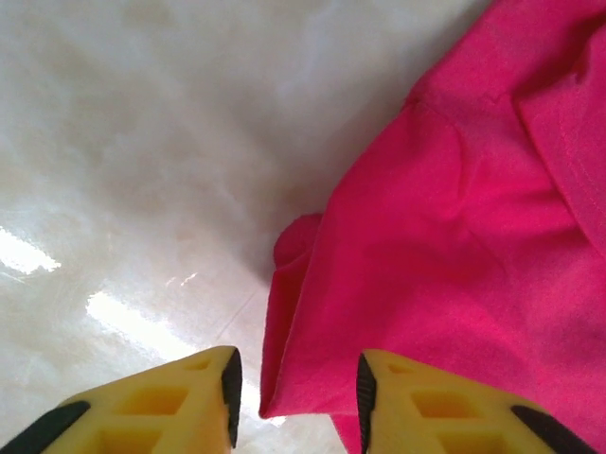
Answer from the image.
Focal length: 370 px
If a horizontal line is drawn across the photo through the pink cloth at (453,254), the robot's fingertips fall below it.
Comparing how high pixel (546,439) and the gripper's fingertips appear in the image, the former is lower.
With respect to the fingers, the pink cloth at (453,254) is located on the right.
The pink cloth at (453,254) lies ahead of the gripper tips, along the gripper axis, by 58 millimeters.
